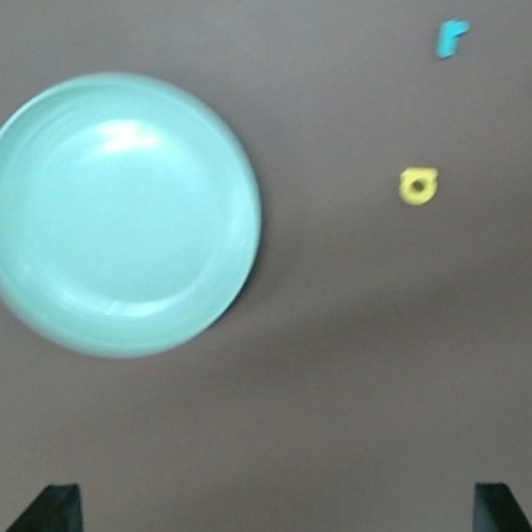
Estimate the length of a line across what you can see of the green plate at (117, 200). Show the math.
True size: about 19.8 cm
Edges: (15, 114), (217, 316)
Size in pixels = sqrt((217 - 15)^2 + (316 - 114)^2) = 286 px
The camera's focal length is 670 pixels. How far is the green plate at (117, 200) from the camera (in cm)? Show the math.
Depth = focal length * true size / size in pixels = 670 * 19.8 / 286 = 46.4 cm
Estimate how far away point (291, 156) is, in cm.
48.9
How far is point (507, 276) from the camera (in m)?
0.52
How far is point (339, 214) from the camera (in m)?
0.50
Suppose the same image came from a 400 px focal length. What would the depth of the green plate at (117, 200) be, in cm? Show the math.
Depth = focal length * true size / size in pixels = 400 * 19.8 / 286 = 27.7 cm
